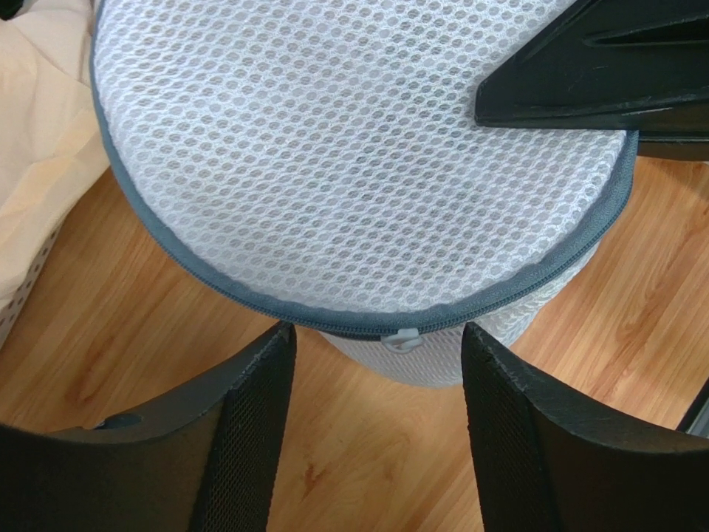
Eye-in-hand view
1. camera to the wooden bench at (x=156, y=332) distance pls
approx. 32.3cm
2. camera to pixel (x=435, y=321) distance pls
approx. 14.1cm
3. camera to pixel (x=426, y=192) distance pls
approx. 14.9cm
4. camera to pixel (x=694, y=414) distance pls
approx. 33.9cm
